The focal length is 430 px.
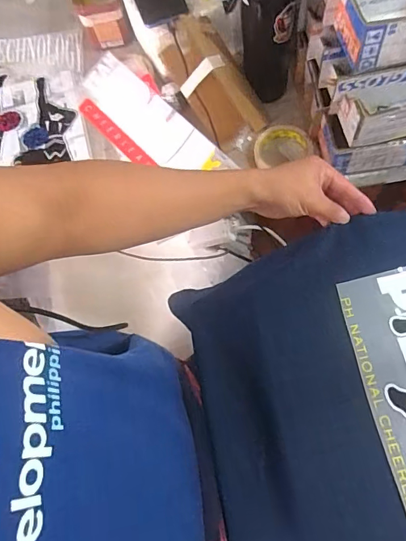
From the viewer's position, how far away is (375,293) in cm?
47.6

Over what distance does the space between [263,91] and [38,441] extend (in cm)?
71.8

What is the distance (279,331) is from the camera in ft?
1.606

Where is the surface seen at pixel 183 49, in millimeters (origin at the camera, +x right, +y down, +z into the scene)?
(-31, -379, 704)

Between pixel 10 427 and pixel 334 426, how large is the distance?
0.351 metres

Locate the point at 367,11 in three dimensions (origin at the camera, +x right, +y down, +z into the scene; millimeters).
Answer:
(226, -357, 542)

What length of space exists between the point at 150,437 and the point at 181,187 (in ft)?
0.773

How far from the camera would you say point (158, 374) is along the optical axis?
1.315 ft

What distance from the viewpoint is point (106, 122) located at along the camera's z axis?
77.2 cm

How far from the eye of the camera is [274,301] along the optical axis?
0.496m

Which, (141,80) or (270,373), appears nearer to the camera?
(270,373)

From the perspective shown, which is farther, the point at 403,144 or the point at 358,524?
the point at 403,144

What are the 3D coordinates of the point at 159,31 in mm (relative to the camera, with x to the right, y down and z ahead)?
(-70, -393, 678)

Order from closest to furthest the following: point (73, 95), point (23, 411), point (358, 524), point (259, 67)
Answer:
point (23, 411), point (358, 524), point (259, 67), point (73, 95)

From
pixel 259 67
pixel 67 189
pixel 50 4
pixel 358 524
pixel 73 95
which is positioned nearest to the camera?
pixel 67 189

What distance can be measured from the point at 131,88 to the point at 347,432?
64.5 centimetres

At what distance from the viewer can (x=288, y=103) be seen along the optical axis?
28.80 inches

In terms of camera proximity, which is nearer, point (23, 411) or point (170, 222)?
point (23, 411)

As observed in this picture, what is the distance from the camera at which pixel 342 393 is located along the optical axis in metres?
0.460

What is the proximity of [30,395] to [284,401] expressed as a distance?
1.055 feet

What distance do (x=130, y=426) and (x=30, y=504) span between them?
115mm

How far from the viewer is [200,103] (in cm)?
72.8

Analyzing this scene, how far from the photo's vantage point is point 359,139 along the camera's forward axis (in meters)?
0.571
